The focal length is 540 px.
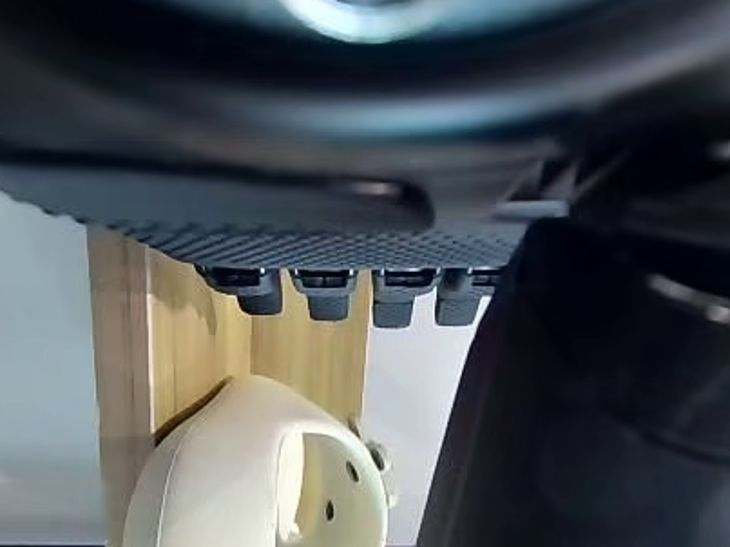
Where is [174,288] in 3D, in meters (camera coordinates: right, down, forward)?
(-0.046, 0.004, 0.133)

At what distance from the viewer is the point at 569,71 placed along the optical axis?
49 mm

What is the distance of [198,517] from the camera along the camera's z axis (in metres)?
0.116

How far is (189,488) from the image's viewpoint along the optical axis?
118 millimetres

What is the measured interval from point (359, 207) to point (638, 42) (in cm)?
3.0

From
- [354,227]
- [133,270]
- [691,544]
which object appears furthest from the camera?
[133,270]

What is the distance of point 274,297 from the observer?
121 millimetres

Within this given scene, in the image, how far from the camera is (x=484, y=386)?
62mm

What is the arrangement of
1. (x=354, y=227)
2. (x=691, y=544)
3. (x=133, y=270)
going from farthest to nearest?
(x=133, y=270) → (x=354, y=227) → (x=691, y=544)

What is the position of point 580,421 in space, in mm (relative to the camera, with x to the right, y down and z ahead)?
(21, 14, 51)

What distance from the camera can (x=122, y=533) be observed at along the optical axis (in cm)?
12.1

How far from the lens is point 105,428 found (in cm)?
12.3

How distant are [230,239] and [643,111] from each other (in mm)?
53

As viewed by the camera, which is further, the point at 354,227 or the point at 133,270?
the point at 133,270

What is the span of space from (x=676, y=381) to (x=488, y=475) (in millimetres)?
22

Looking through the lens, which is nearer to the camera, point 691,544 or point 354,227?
point 691,544

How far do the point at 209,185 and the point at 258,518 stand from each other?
0.286ft

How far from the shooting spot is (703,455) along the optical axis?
0.156 feet

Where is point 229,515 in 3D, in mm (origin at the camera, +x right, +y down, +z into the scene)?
(-31, 55, 117)

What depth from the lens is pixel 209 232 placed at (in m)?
0.075

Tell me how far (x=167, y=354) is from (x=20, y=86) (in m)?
0.084

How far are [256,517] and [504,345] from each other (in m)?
0.086

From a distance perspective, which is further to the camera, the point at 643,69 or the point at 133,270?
the point at 133,270
